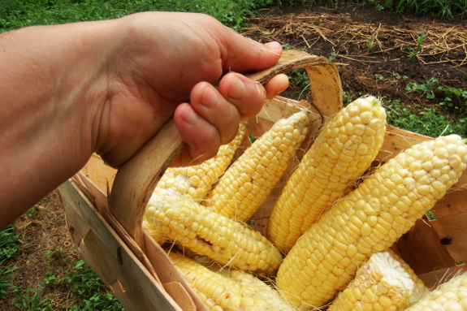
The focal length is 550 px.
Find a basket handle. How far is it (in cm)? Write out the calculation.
Pixel: (172, 144)
Edges: (109, 203), (326, 58)
Size in the image = √((326 − 109)² + (203 − 58)²) = 261 px
True size ≈ 20.0 cm
Distance = focal length × true size / size in the image = 550 × 20.0 / 261 = 42.1 cm
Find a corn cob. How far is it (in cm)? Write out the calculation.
Pixel: (327, 170)
Edges: (272, 241), (379, 100)
Size in the image = √((379 − 272)² + (241 − 100)²) = 177 px
True size ≈ 15.4 cm
Distance = focal length × true size / size in the image = 550 × 15.4 / 177 = 47.9 cm
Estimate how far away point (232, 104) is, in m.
0.428
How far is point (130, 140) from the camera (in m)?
0.460
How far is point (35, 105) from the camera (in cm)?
41.0
